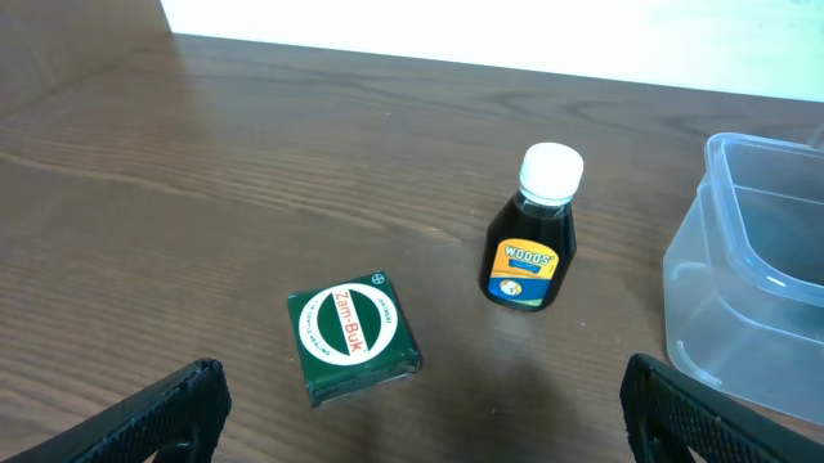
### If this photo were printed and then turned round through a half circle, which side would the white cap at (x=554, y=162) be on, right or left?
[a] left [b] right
a

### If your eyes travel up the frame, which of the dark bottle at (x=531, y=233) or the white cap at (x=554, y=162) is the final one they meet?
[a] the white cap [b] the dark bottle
a

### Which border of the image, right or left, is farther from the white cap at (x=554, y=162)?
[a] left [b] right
a

